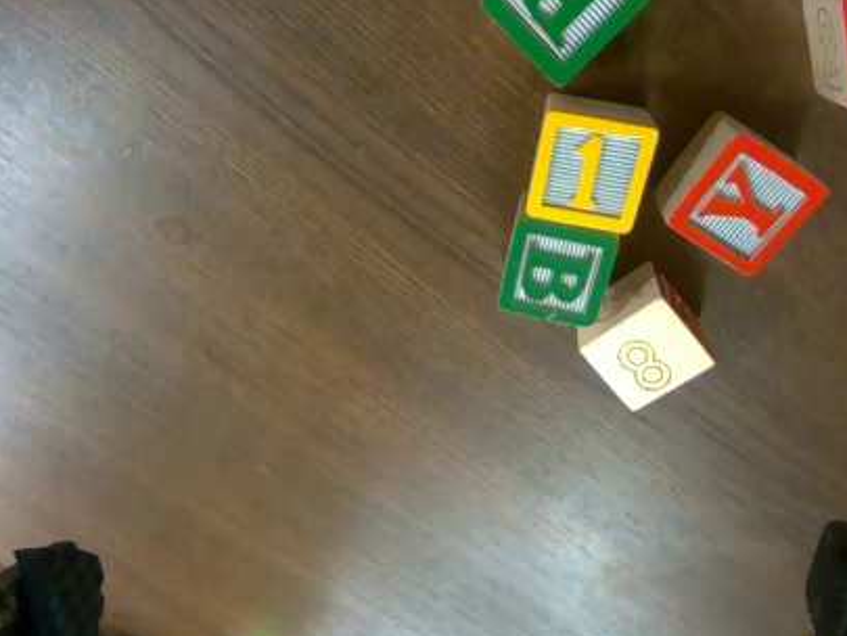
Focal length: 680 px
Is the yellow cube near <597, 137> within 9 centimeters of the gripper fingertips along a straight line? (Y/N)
N
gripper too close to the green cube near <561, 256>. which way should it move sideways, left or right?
left
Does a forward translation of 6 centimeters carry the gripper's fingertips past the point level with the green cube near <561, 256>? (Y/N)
N
